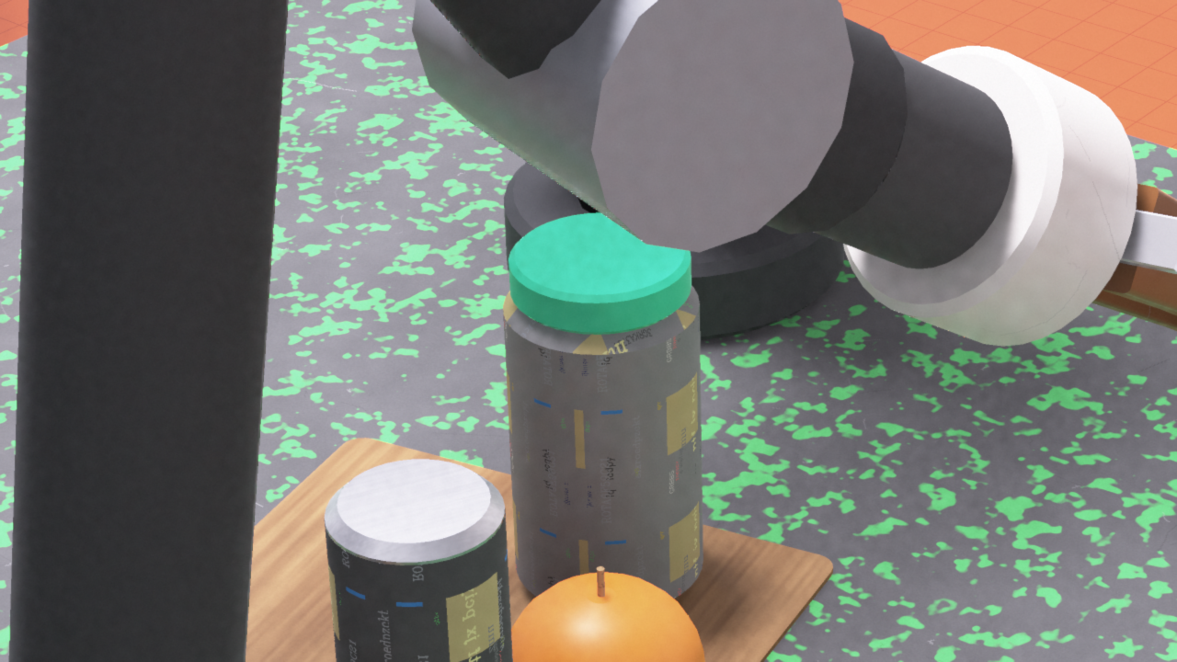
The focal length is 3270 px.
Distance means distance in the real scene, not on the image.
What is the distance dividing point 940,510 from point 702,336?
14.9cm

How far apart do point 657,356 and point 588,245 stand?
4.6cm

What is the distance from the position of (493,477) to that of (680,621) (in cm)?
18.7

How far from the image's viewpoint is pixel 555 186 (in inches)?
53.00

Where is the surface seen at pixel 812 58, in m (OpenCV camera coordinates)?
(0.051, -0.062, 0.748)

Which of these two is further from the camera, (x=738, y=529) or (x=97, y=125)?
(x=738, y=529)

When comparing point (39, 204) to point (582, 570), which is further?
point (582, 570)

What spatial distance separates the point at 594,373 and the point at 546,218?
0.251 m

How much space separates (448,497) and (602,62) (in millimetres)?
268

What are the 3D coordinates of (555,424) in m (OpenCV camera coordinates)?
(-0.011, 0.031, 1.094)

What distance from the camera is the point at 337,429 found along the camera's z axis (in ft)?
4.110

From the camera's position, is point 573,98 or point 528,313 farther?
point 528,313

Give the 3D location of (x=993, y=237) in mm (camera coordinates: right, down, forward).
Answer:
(103, -24, 833)

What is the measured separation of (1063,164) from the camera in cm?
82.7

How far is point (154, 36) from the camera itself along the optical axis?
677 mm

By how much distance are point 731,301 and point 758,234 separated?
1.22 inches

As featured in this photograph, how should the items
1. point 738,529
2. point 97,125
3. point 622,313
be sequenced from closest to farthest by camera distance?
point 97,125 < point 622,313 < point 738,529

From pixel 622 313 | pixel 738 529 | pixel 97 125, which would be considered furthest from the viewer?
pixel 738 529

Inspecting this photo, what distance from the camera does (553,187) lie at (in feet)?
4.415

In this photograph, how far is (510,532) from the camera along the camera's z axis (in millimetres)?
1184

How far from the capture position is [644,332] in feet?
3.542

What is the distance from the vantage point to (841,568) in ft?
3.811

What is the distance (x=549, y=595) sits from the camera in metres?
1.050
